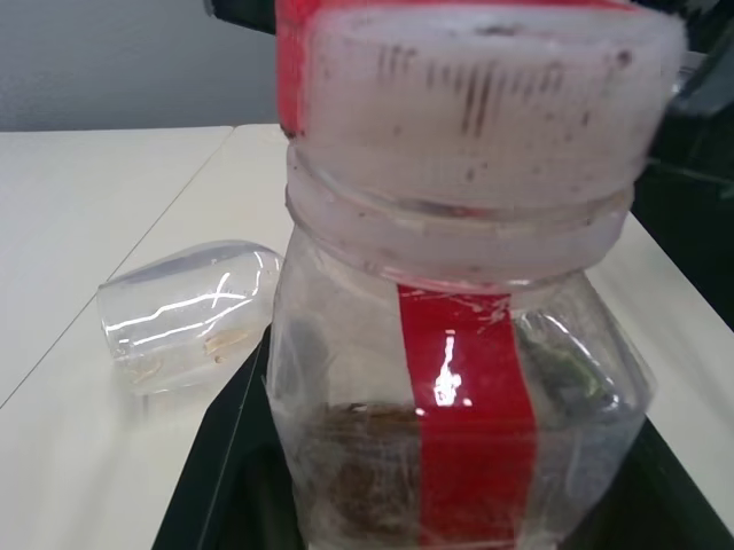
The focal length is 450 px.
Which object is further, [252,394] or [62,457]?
[62,457]

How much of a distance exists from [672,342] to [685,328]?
1.7cm

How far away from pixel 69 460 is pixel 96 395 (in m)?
0.036

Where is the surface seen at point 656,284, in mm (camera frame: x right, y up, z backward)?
(192, -5, -298)

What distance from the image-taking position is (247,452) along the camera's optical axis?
0.199 feet

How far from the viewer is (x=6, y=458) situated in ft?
0.686

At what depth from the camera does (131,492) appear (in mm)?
193

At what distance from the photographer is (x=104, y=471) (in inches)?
7.92

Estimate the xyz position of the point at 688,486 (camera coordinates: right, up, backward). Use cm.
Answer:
(4.5, -2.9, -6.2)

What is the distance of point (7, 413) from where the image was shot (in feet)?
0.755

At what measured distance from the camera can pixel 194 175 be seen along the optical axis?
45.9 cm

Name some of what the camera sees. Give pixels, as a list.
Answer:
- wine glass (189, 314)

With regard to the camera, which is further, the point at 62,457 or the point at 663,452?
the point at 62,457

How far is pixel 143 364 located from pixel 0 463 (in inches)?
3.07

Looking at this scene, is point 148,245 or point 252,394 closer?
point 252,394

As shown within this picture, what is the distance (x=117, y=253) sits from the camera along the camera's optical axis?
1.148ft

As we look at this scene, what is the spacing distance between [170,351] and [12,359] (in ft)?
0.400

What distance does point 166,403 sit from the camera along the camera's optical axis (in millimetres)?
226
